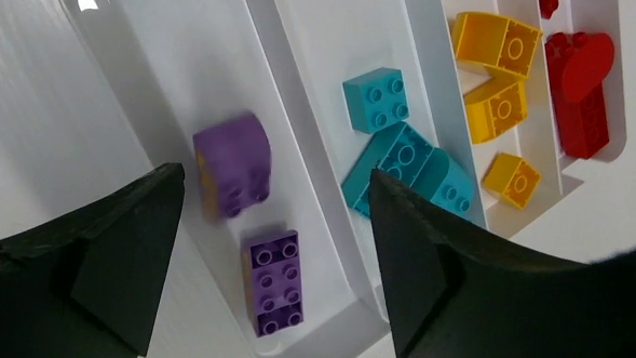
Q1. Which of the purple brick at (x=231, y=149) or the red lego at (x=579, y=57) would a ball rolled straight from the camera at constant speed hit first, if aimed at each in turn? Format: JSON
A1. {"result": "the purple brick"}

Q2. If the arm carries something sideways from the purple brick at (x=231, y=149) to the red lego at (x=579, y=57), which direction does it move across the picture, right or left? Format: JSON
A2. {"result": "right"}

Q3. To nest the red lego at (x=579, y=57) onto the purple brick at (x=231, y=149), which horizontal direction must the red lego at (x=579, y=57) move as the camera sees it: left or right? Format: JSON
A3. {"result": "left"}

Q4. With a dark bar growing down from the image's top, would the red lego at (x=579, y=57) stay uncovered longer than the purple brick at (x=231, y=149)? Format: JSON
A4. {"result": "no"}

